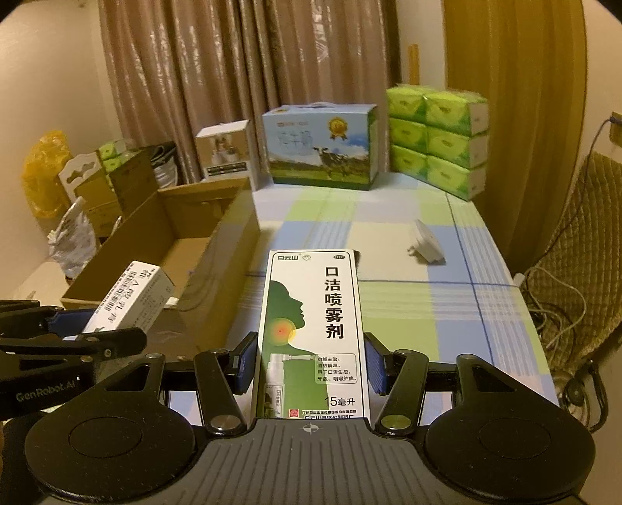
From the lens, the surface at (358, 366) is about 121 millimetres away.
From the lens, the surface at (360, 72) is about 1280 millimetres away.
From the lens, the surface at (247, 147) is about 686 millimetres away.
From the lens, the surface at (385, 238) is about 545 millimetres away.
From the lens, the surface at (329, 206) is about 661 millimetres away.
